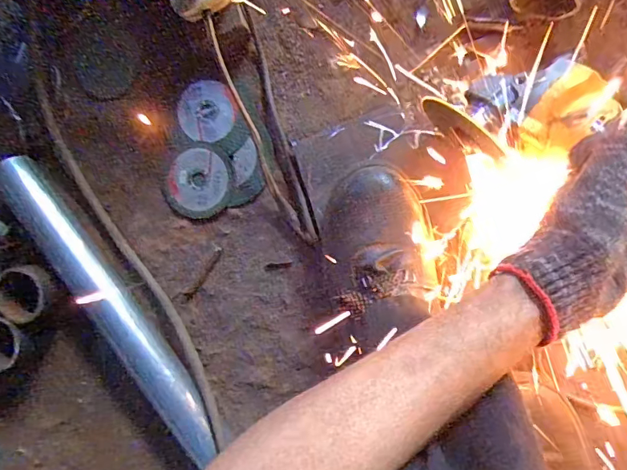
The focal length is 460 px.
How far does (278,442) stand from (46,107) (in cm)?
49.5

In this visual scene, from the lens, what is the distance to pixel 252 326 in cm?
51.4

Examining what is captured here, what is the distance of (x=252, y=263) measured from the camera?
51.1 cm

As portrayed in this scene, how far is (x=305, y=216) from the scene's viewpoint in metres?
0.486

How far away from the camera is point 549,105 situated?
0.344m

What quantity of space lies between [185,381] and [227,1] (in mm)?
394

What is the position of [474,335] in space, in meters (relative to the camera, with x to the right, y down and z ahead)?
(0.084, 0.053, 0.244)

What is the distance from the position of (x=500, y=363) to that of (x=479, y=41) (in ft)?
1.158

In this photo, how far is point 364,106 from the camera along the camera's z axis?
0.484 meters

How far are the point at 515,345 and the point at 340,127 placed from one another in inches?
11.93

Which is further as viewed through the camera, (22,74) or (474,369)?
(22,74)

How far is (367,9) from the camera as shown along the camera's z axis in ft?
1.613

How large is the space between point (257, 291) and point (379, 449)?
1.027ft

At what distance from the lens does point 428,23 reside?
0.477 meters

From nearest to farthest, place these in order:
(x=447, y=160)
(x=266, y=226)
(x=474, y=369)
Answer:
(x=474, y=369) → (x=447, y=160) → (x=266, y=226)

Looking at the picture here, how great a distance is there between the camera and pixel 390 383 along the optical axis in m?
0.229

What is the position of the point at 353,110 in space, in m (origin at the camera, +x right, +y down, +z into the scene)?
(0.042, -0.131, 0.487)

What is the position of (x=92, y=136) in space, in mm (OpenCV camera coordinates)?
(-256, -114, 538)

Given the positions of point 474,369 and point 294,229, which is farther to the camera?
point 294,229

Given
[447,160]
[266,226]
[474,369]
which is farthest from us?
[266,226]

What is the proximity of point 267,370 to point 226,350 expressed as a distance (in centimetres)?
5.1

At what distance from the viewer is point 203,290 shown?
1.715 ft

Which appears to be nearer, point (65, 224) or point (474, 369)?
point (474, 369)
